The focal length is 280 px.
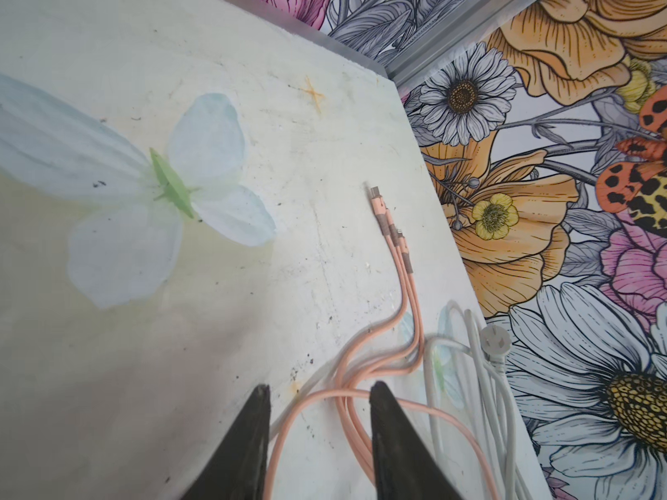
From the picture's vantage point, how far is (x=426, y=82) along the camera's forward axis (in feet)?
1.40

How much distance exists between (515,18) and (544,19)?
0.03m

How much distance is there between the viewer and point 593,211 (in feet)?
1.17

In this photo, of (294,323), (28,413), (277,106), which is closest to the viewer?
(28,413)

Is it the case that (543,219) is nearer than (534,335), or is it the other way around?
(543,219)

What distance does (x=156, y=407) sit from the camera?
9.5cm

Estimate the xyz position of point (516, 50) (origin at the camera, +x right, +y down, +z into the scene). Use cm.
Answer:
(23.2, -23.8, 36.0)

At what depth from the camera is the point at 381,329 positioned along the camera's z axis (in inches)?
7.90

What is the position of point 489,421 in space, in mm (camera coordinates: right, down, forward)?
(151, 155, 285)

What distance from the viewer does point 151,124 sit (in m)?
0.12

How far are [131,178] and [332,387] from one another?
134 mm

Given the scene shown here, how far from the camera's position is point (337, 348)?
0.17 m

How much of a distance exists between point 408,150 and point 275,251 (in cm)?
25.6

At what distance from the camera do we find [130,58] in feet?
0.39

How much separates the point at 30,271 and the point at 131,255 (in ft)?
0.09

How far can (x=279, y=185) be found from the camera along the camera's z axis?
16.7 cm

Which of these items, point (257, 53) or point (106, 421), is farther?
point (257, 53)

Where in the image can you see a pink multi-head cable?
(404,303)
